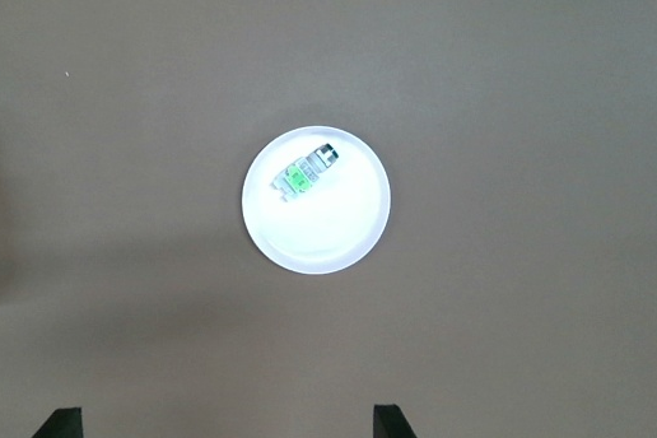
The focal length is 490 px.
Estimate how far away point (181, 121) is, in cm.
61.1
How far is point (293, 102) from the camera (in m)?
0.61
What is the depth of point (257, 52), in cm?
59.9
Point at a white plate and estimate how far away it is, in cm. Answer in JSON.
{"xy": [318, 233], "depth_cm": 63.1}
